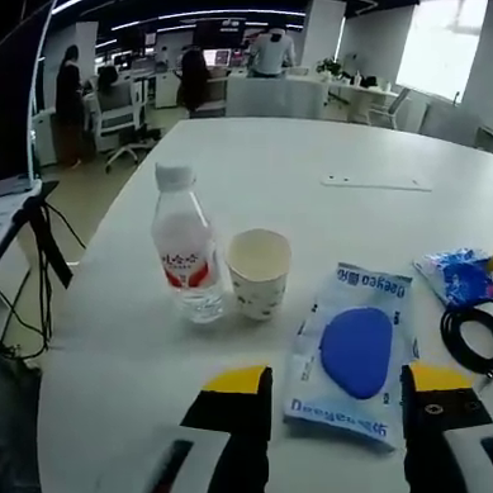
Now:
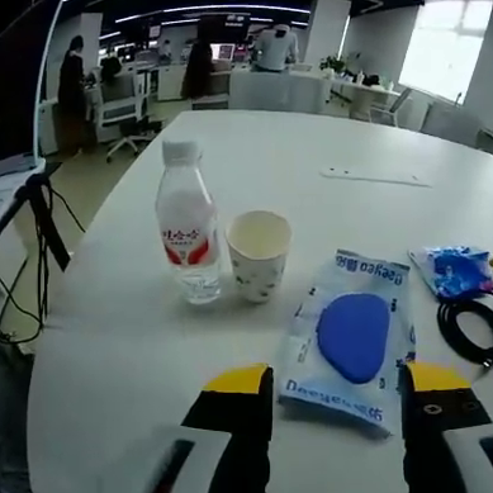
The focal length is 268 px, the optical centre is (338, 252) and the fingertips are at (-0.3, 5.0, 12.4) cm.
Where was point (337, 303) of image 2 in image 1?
[340, 319]
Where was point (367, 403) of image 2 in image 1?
[372, 418]
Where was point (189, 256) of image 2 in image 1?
[189, 279]
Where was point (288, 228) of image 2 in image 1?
[287, 248]
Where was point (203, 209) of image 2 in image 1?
[200, 233]
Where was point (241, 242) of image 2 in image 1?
[241, 264]
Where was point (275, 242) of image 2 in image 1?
[275, 263]
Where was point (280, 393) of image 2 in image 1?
[285, 412]
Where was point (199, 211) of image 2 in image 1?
[197, 234]
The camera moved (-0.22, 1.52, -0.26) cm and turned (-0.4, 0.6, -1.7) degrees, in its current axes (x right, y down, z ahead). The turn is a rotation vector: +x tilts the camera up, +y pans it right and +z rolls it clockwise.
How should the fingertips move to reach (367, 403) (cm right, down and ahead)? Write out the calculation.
Match in image 1: (372, 418)
Lens distortion: too large to triangulate
Depth ≈ 21.0 cm
Right of the camera ≈ 2.6 cm
Down from the camera ≈ 13.5 cm
From the fingertips = (right, down, depth) - fingertips = (2.6, 13.5, 21.0) - (-0.3, 5.0, 12.4) = (2.9, 8.5, 8.6) cm
If I closed now, would that point be between the fingertips? no
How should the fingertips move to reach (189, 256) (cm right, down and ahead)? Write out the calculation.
Match in image 1: (189, 279)
Lens distortion: too large to triangulate
Depth ≈ 21.1 cm
Right of the camera ≈ -13.1 cm
Down from the camera ≈ 0.4 cm
From the fingertips = (right, down, depth) - fingertips = (-13.1, 0.4, 21.1) - (-0.3, 5.0, 12.4) = (-12.8, -4.6, 8.7) cm
If I closed now, would that point be between the fingertips? no
